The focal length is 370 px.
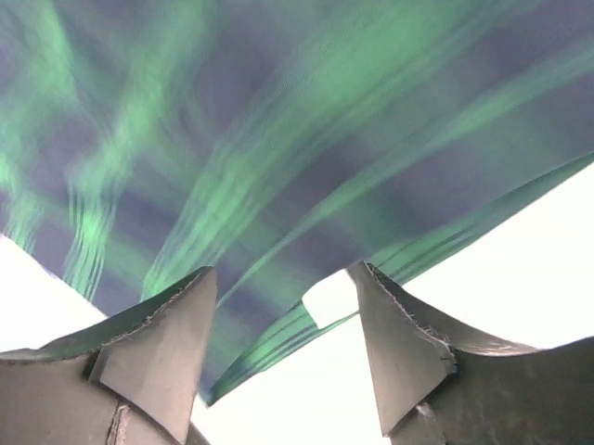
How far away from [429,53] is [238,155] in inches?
4.65

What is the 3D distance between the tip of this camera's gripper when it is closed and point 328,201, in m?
0.076

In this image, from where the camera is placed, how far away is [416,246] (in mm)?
201

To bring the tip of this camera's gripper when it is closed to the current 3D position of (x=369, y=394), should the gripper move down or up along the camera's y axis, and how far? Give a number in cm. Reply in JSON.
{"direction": "down", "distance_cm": 10.5}

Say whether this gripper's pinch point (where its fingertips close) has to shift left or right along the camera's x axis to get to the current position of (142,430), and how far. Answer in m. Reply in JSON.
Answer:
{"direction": "left", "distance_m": 0.030}

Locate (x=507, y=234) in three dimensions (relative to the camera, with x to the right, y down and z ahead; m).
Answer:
(0.102, 0.004, 0.179)

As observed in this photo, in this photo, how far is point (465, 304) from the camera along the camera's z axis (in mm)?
204

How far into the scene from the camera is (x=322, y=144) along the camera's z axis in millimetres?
200

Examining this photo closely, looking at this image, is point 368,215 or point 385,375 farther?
point 368,215

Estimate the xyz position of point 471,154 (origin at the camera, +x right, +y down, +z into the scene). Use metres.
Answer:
(0.081, -0.033, 0.171)

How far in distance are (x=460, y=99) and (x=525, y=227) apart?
6.9cm

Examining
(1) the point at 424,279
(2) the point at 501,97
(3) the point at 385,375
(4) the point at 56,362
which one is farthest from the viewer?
(1) the point at 424,279

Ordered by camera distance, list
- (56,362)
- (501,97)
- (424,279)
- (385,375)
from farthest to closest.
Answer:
(424,279) > (501,97) > (385,375) > (56,362)

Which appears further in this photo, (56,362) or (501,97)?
(501,97)

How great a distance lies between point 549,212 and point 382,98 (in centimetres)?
9.4

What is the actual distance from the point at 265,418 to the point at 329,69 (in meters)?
0.301

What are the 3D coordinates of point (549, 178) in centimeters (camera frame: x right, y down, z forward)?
(11.1, -2.1, 16.1)

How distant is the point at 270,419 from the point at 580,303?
10.44 inches

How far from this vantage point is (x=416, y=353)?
7.6cm

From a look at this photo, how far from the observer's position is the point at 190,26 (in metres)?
0.196

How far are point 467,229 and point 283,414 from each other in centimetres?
23.7

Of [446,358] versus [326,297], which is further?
[326,297]

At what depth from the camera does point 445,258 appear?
19.7 centimetres

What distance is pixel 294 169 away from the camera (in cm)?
21.3

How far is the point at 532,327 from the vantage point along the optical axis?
0.193 metres

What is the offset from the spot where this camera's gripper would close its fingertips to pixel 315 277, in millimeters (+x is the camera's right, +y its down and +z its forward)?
(16, 15, 91)

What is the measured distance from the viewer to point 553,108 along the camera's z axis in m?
0.150
